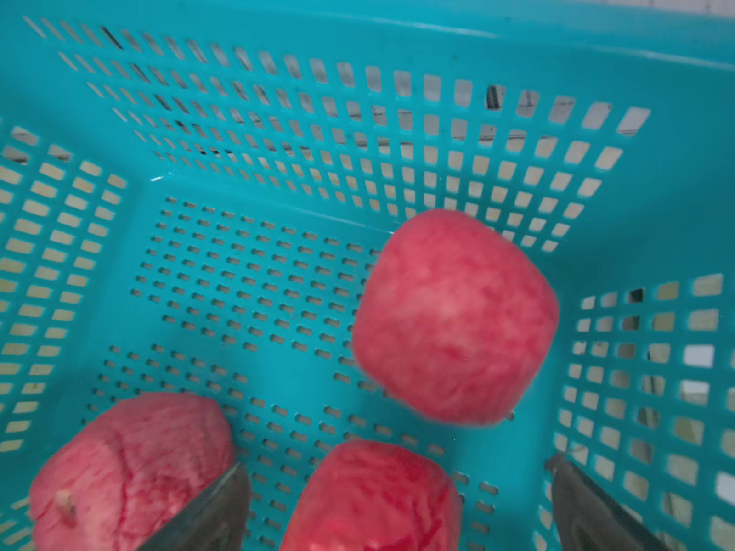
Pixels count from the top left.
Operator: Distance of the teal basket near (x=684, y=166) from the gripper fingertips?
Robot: 12.9cm
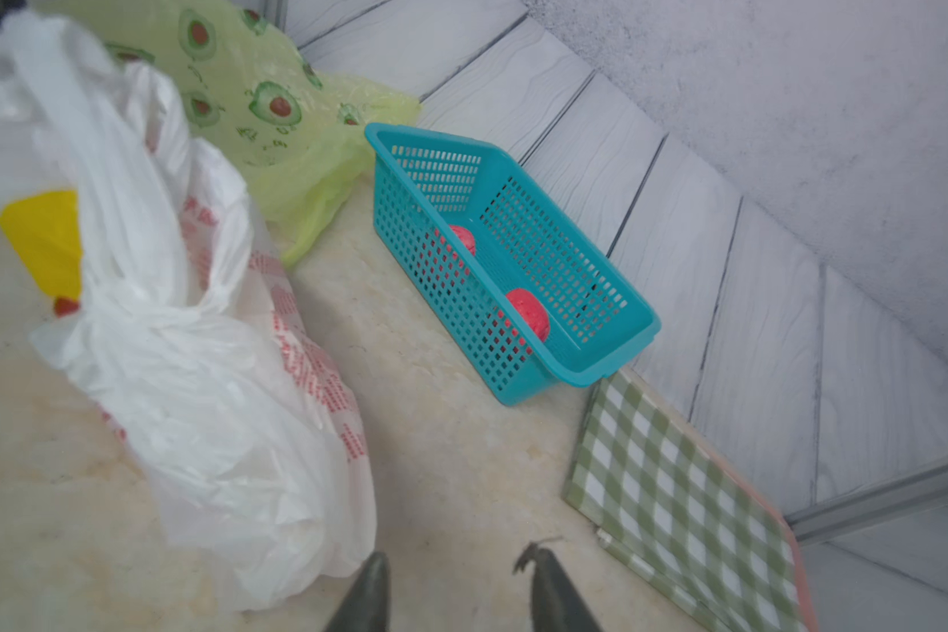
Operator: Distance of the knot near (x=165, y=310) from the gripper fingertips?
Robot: 12.2cm
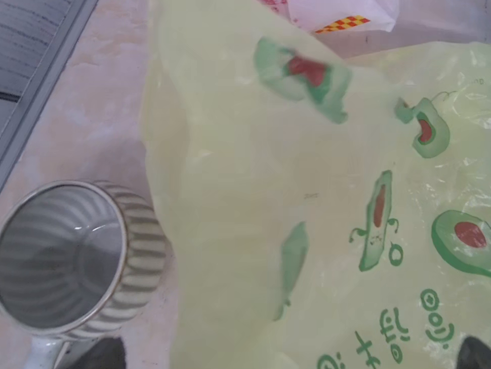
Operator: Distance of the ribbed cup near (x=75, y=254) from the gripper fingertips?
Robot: 22.5cm
